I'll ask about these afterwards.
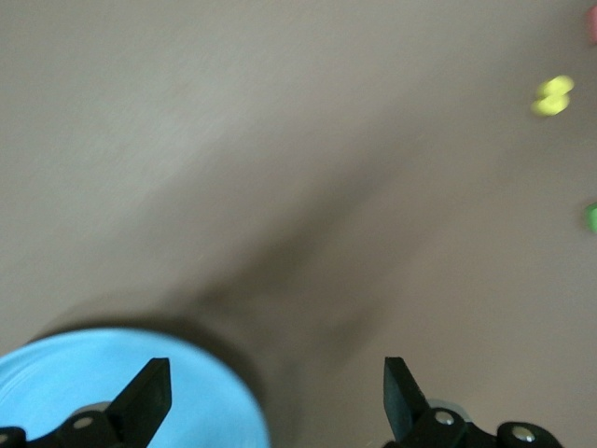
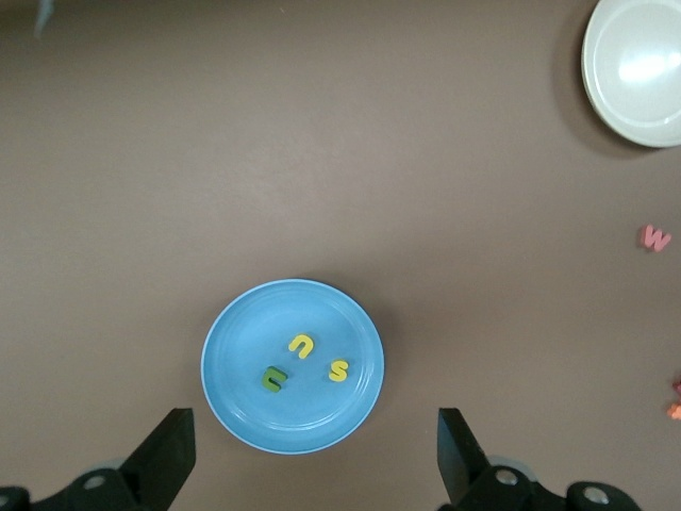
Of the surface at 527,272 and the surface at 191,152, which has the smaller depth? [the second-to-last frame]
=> The surface at 191,152.
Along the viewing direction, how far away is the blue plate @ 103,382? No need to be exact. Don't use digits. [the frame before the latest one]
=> Twenty-three centimetres.
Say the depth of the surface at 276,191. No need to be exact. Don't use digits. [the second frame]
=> Forty-five centimetres.
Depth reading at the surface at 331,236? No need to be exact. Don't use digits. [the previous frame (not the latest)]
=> Twenty-five centimetres.
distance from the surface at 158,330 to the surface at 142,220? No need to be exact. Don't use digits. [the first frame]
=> Seven centimetres.
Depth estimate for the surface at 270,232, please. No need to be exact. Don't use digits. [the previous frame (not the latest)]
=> Twenty-four centimetres.
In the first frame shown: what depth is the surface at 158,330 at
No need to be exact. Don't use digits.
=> Twenty-four centimetres.
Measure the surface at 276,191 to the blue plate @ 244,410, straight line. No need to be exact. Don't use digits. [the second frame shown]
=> Twenty-five centimetres.
